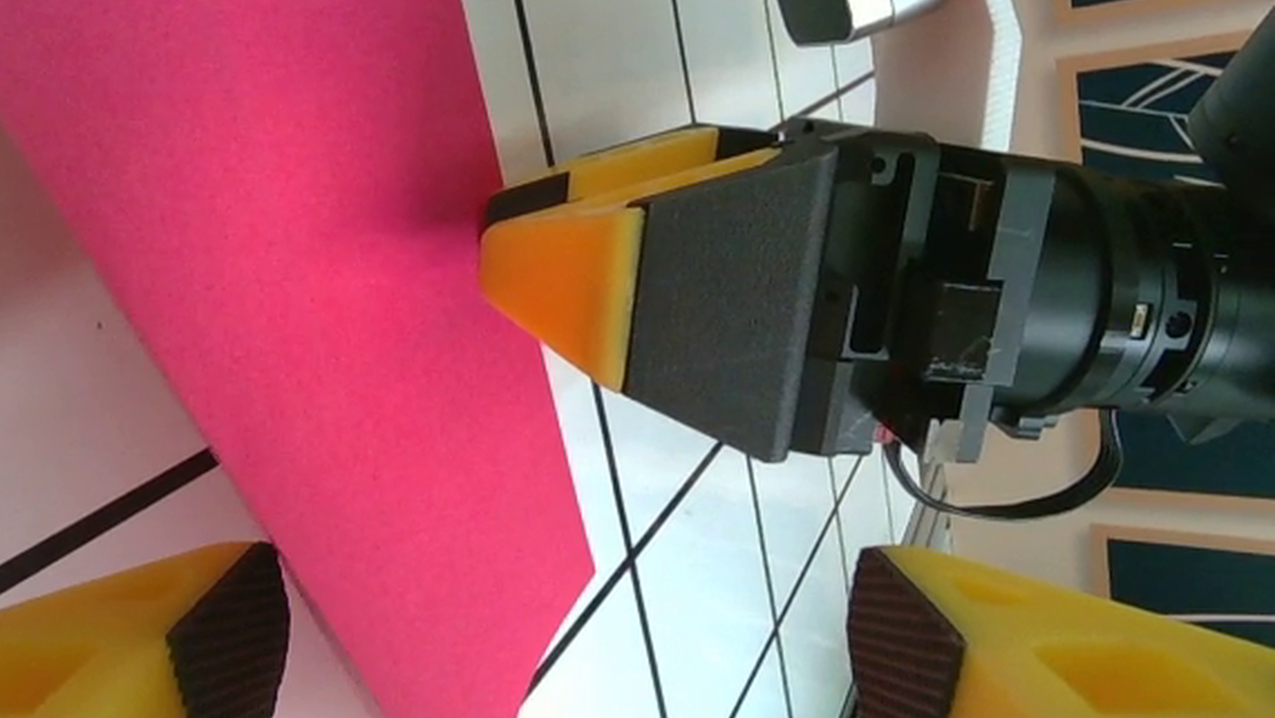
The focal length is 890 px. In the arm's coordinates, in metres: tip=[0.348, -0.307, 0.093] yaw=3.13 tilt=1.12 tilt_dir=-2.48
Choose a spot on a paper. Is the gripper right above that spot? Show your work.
Paper: pixel (229, 68)
Where the gripper would land: (115, 517)
Gap right in the picture ≈ 0.014 m
Gap up in the picture ≈ 0.077 m
Picture right, in the arm's axes = (cos(yaw), sin(yaw)) = (cos(3.13), sin(3.13)) = (-1.000, 0.012)
Picture up, in the arm's axes = (-sin(yaw), cos(yaw)) = (-0.012, -1.000)
Move = gap right × picture right + gap up × picture up = 0.014 × (-1.000, 0.012) + 0.077 × (-0.012, -1.000) = (-0.015, -0.077) m
Target = tip + move = (0.348, -0.307) + (-0.015, -0.077) = (0.333, -0.384) m
Length of the move = √((-0.015)² + (-0.077)²) = 0.078 m
Lined up (within 0.02 m)? 0.078 ≥ 0.02, so no
